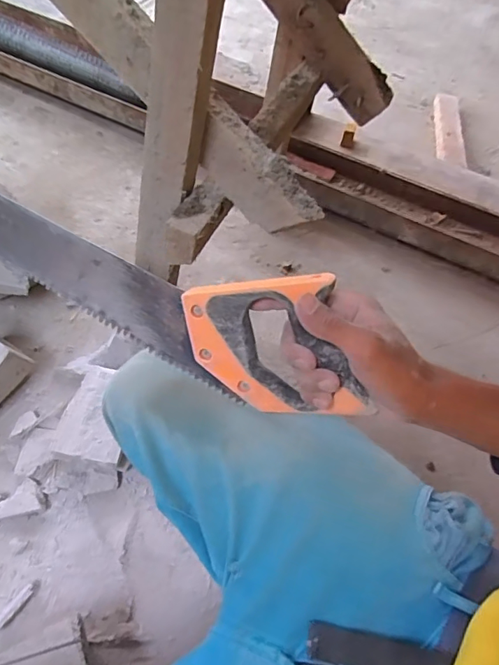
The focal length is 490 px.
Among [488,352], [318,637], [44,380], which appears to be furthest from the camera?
[488,352]

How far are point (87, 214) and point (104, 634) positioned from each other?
775 mm

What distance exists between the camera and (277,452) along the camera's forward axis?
0.414m

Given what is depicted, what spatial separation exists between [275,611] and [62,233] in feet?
1.186

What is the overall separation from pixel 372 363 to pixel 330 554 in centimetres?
16.8

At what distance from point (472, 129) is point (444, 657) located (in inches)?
53.19

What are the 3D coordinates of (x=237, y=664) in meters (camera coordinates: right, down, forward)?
(-0.011, 0.252, 0.367)

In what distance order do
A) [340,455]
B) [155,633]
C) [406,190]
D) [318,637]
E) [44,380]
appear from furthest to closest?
[406,190]
[44,380]
[155,633]
[340,455]
[318,637]

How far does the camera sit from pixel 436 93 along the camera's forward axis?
1.458 metres

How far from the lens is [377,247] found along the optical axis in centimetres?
107.8

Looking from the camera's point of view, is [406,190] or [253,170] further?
[406,190]

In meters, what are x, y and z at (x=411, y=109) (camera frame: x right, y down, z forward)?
(0.436, -0.611, 1.425)

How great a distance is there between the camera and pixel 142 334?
43.7 centimetres

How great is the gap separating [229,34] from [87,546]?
1.615 metres

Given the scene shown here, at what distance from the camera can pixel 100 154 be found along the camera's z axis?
114.1cm

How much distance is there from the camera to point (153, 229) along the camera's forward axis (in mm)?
598

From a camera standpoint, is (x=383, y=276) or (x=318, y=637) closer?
(x=318, y=637)

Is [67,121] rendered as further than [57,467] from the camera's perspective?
Yes

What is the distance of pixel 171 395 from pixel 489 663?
0.936 ft

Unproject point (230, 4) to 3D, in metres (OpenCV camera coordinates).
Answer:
(-0.065, -1.010, 1.542)

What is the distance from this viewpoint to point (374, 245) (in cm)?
108.3

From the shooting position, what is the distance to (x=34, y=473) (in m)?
0.676

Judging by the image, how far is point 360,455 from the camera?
1.411 ft
